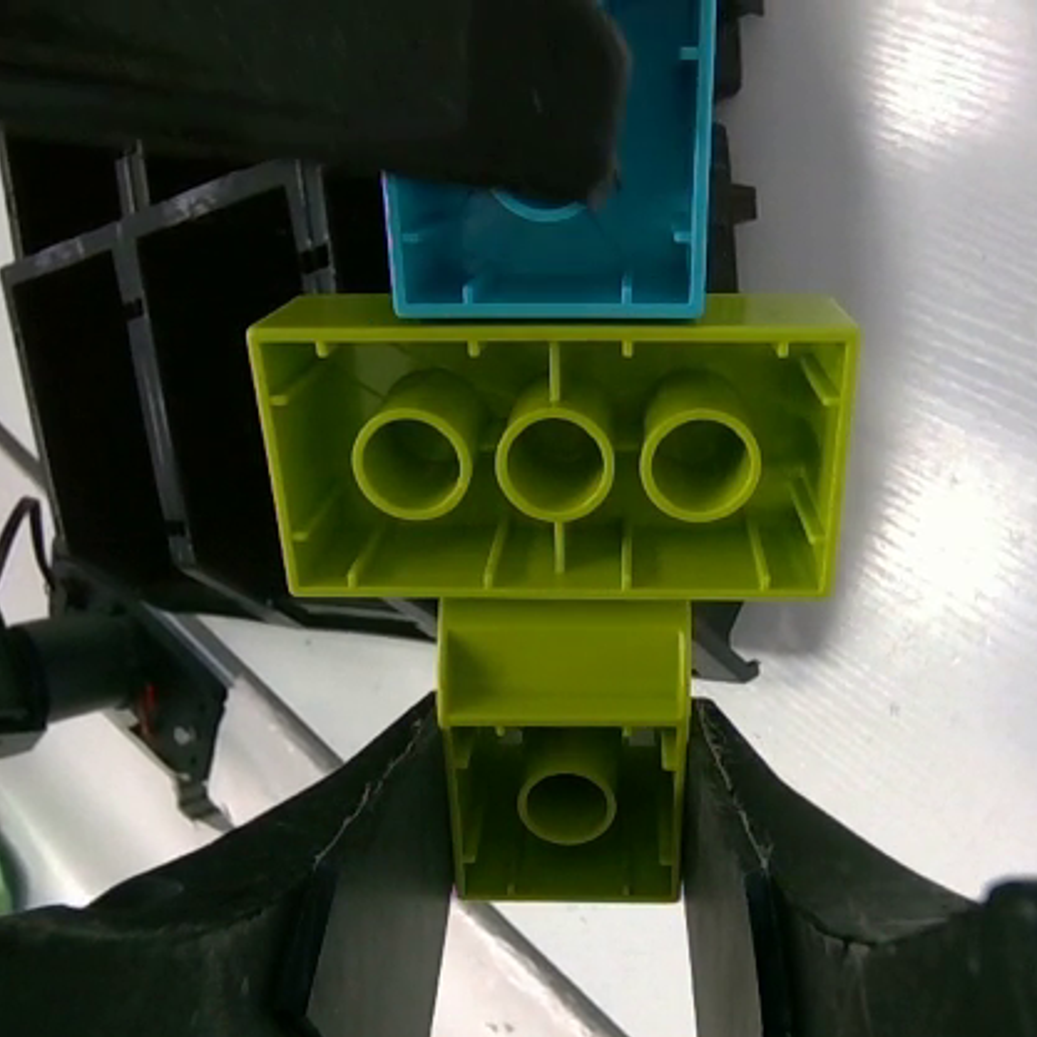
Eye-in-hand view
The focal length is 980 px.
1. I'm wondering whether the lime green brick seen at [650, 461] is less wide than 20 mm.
No
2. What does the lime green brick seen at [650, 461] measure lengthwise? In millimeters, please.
Around 68 mm
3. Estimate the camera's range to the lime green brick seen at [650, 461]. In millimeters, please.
Around 113 mm
